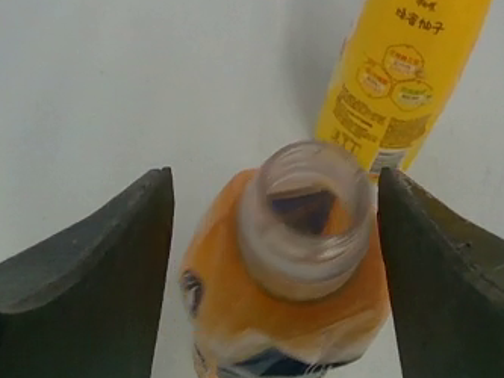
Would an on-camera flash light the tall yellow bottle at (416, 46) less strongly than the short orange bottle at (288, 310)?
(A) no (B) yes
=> (B)
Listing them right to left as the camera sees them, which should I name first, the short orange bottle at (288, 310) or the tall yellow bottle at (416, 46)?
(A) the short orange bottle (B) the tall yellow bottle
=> (B)
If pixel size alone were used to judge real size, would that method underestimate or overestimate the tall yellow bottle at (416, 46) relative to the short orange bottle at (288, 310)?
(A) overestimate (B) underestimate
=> (B)
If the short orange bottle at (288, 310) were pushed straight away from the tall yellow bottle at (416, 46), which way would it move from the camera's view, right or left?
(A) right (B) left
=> (B)
